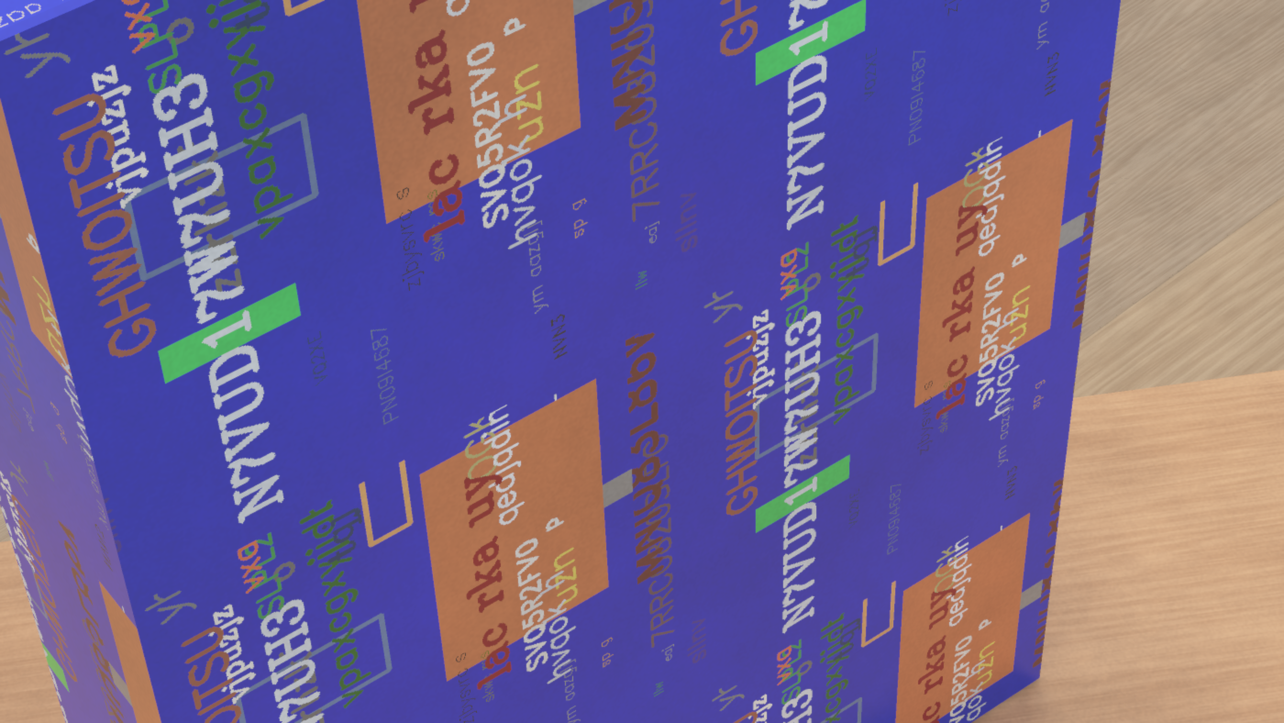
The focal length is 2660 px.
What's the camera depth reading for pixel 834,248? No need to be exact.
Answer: Approx. 0.43 m
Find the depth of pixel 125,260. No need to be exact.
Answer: Approx. 0.34 m
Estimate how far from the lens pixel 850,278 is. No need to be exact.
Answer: Approx. 0.44 m
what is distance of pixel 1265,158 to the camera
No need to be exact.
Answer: Approx. 2.19 m
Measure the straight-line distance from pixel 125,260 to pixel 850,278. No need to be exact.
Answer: Approx. 0.14 m
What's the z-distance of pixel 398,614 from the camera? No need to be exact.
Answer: Approx. 0.42 m
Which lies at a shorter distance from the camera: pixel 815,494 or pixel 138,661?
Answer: Pixel 138,661
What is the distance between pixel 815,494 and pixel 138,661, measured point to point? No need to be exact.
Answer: Approx. 0.13 m
